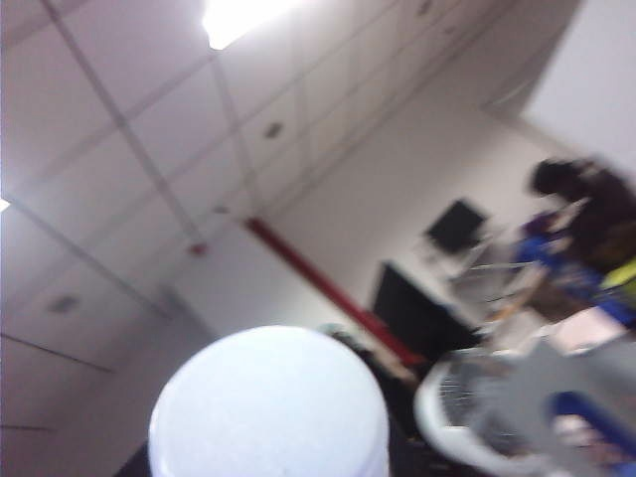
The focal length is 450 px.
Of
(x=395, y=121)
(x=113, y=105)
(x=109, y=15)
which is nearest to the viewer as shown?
(x=109, y=15)

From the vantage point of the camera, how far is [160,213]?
276.8 centimetres

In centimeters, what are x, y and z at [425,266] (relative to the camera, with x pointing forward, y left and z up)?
(409.2, -92.3, -27.1)

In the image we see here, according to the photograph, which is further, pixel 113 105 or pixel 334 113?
pixel 334 113

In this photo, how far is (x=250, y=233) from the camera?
3906 mm

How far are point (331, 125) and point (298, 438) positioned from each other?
389.3 centimetres

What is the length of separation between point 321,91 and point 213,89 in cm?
112.2

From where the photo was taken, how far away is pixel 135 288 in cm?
305.5

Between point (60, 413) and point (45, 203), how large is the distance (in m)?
1.955

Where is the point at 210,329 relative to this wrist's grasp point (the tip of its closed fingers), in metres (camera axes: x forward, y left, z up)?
(3.233, 0.827, -0.643)

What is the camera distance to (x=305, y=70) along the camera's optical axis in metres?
3.076

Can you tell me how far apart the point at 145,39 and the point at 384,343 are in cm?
256.3

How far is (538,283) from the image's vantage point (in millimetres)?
3533

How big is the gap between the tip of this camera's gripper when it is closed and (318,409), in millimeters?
18

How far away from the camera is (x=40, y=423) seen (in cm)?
314.5

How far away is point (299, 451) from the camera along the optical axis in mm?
75

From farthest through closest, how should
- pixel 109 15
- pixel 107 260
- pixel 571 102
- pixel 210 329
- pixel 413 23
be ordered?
pixel 413 23, pixel 210 329, pixel 107 260, pixel 109 15, pixel 571 102

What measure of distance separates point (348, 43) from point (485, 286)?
7.762 ft

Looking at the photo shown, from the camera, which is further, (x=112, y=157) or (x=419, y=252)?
(x=419, y=252)

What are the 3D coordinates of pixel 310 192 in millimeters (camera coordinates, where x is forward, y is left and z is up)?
(4409, 130, 437)

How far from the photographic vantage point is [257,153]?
127.50 inches

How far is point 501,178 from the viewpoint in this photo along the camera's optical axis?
454.5 cm

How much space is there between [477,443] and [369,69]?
3390mm

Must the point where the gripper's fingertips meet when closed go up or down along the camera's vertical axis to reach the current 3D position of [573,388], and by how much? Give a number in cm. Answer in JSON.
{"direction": "down", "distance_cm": 18.4}

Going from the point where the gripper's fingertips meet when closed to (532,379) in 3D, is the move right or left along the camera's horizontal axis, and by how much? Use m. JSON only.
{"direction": "right", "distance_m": 0.316}

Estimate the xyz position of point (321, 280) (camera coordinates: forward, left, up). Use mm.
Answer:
(3775, 20, -367)

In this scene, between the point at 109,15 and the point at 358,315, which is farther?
the point at 358,315
